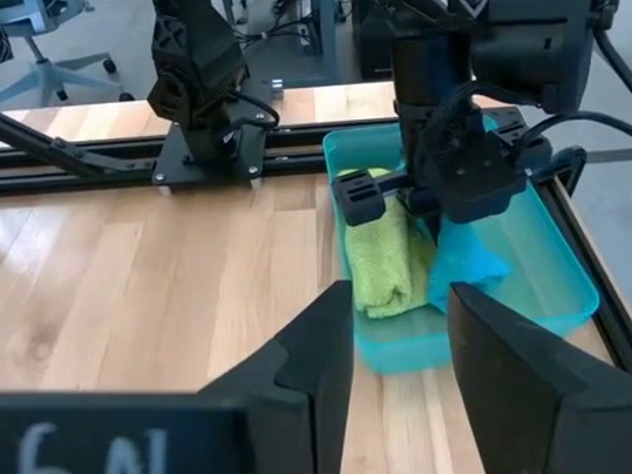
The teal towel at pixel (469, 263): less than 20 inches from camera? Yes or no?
Yes
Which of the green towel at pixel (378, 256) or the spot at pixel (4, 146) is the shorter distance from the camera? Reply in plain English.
The green towel at pixel (378, 256).
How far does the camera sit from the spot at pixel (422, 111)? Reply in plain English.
Roughly 12.6 inches.
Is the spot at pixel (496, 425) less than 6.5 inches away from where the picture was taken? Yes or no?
Yes
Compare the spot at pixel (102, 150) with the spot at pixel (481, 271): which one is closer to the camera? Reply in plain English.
The spot at pixel (481, 271), it seems.
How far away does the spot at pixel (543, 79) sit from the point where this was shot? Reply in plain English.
About 10.4 inches.
